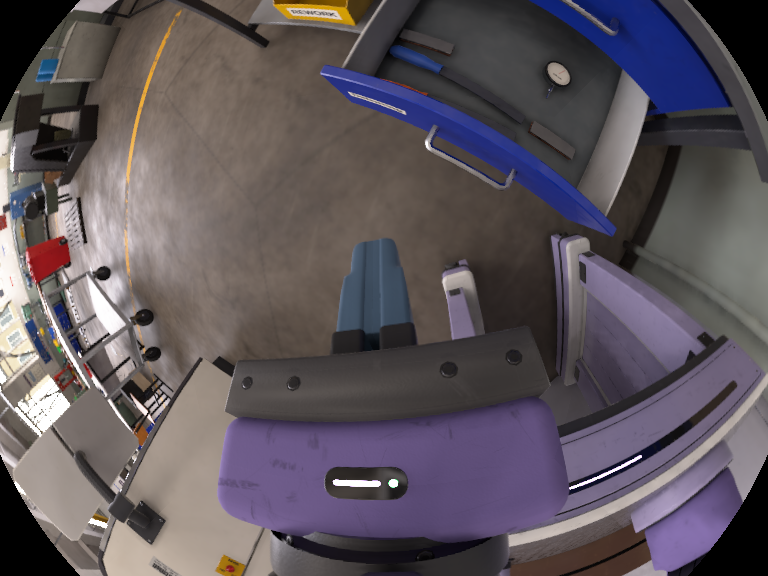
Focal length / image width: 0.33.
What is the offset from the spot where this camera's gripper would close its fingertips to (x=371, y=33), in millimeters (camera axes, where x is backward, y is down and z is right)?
(-110, -373, -17)

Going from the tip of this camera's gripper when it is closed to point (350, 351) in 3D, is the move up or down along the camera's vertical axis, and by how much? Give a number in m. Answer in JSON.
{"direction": "down", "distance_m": 0.030}

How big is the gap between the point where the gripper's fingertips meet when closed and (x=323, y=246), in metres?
0.98

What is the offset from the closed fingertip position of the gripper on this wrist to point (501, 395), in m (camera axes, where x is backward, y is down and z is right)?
(0.079, 0.036, 0.030)

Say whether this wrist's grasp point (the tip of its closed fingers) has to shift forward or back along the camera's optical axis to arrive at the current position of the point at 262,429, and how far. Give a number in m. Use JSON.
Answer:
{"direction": "back", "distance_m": 0.074}

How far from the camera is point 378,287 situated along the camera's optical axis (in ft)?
0.31

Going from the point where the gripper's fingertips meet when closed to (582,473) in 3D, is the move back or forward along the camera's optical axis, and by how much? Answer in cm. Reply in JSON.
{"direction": "forward", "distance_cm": 3.6}

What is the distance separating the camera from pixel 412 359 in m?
0.07

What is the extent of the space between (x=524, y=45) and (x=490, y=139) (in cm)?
31.0

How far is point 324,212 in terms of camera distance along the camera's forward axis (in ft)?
3.28

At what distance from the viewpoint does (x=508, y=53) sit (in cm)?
28.4

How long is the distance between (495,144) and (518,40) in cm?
31.4

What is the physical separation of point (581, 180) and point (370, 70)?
1.460 feet

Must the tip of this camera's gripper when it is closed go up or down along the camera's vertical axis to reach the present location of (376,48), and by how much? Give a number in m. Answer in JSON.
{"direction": "up", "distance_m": 0.390}

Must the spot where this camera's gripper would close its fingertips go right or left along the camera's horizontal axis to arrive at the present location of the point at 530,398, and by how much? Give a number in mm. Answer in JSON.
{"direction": "right", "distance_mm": 38}

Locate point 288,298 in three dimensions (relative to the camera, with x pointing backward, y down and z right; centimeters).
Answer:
(-120.4, 5.3, -47.9)

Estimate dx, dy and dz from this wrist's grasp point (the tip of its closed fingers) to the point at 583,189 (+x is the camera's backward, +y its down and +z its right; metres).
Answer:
(-0.213, -0.175, 0.376)

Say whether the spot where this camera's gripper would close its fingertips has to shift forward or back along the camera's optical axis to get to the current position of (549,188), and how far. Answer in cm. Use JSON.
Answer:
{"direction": "forward", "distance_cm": 16.7}

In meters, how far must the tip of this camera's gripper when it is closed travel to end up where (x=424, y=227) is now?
0.88

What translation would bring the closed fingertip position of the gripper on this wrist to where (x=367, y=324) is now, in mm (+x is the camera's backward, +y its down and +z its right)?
(47, 22, -4)
